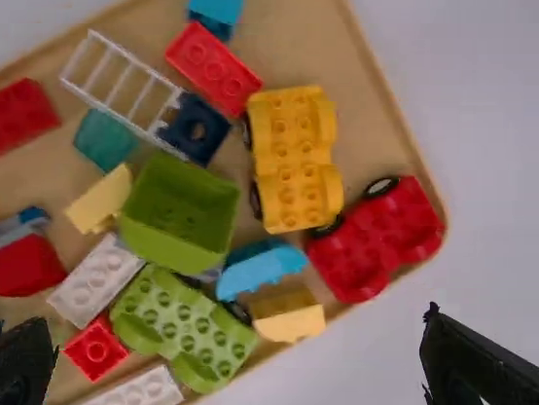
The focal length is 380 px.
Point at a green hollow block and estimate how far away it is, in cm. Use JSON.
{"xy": [180, 209], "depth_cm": 24.3}
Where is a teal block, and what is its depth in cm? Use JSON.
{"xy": [262, 266], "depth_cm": 25.1}
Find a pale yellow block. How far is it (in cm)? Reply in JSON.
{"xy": [288, 316], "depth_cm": 25.6}
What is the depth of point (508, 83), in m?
0.297
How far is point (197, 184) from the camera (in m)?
0.253
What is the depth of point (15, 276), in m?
0.235
